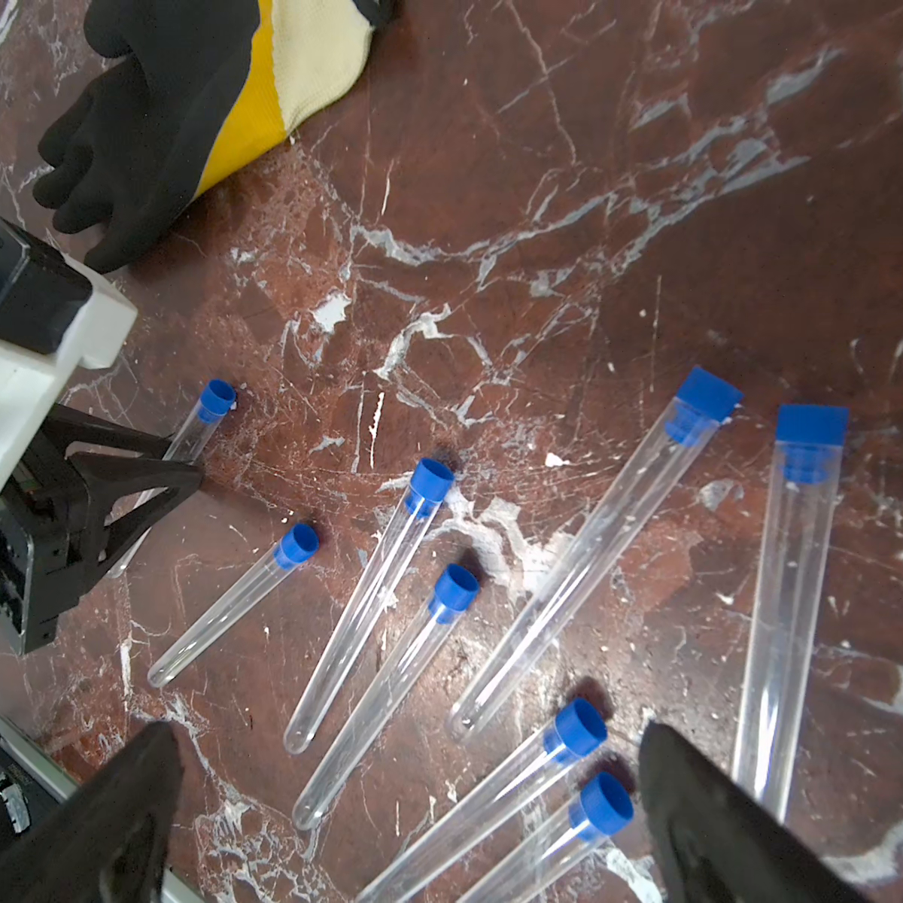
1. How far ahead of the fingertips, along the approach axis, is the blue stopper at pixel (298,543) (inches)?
5.2 inches in the pointing direction.
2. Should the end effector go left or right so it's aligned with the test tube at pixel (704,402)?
Right, no doubt.
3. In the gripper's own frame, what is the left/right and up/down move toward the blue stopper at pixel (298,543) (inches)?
Shift 2.0 inches left and 2.1 inches down.
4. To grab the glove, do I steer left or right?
Confirmed: left.
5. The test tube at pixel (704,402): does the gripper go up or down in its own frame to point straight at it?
You'd move up.
